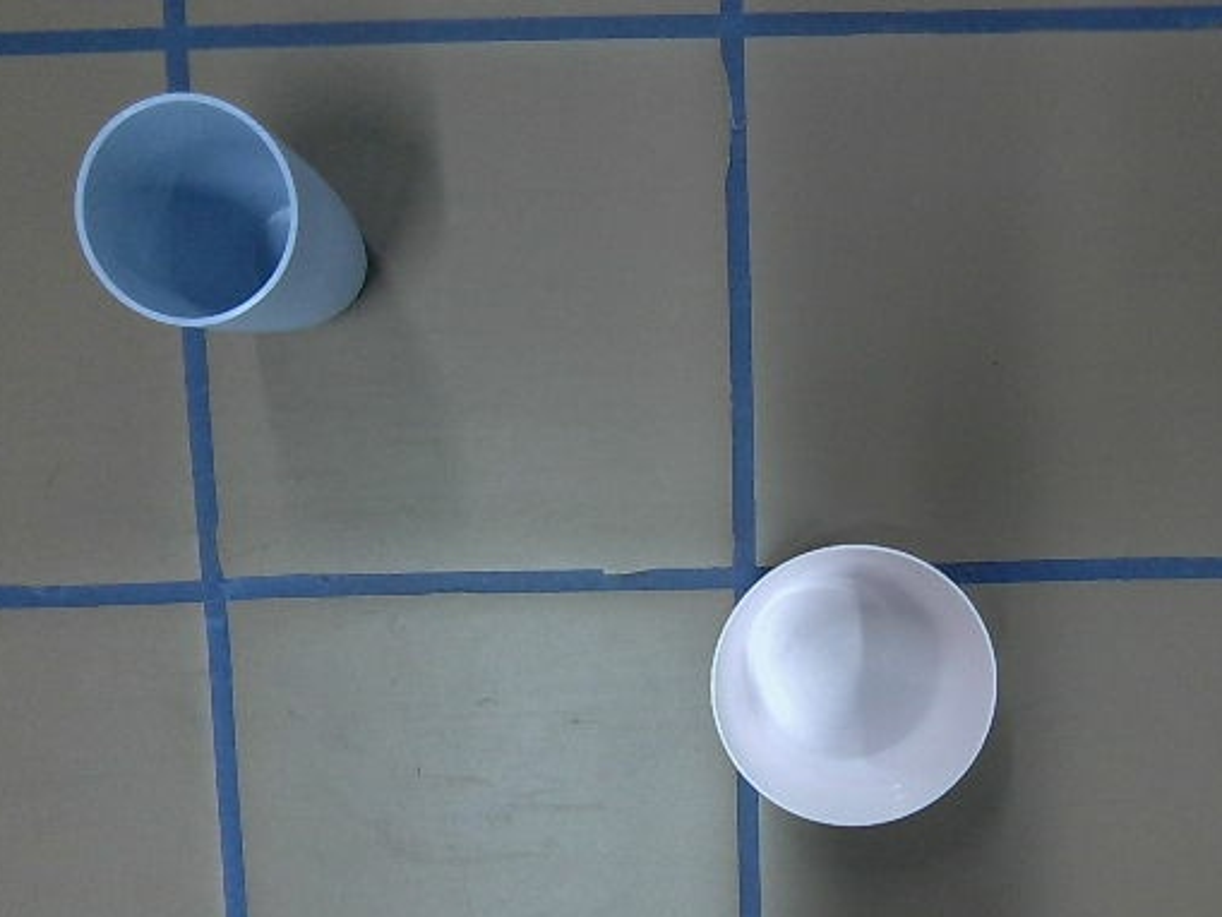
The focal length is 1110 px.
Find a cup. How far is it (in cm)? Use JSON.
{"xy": [210, 229], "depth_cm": 46.1}
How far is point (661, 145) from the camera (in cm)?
48.3
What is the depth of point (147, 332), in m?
0.493
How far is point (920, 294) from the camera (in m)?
0.491
